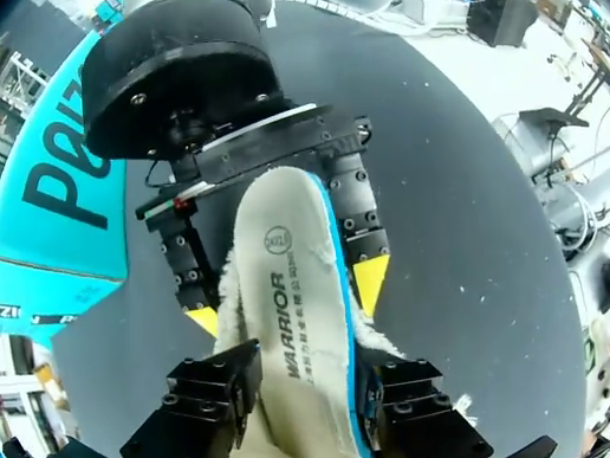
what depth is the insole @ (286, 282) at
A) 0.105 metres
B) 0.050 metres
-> A) 0.105 metres
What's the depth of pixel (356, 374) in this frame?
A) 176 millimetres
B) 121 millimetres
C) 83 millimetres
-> C) 83 millimetres
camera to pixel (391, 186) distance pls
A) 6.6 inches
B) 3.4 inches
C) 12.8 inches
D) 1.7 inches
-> A) 6.6 inches
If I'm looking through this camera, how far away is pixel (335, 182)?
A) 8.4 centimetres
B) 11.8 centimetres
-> B) 11.8 centimetres
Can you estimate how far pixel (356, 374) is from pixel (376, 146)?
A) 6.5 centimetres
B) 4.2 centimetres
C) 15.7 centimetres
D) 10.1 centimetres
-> C) 15.7 centimetres
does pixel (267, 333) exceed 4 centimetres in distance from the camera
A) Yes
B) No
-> A) Yes
